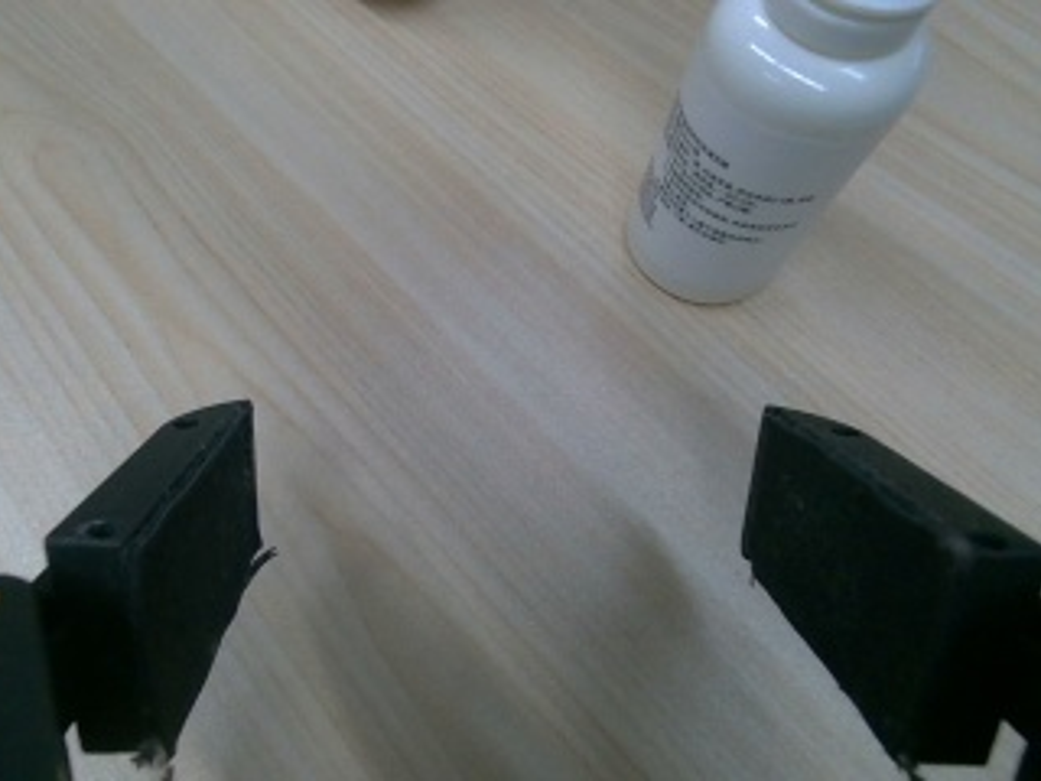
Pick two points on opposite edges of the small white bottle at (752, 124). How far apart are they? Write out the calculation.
Physical size ≈ 2.8 cm
Endpoints: (680, 90), (854, 172)
Size in the image = √((854 − 680)² + (172 − 90)²) = 192 px
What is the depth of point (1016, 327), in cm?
13.7
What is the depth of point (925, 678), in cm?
6.4
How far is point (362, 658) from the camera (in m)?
0.110
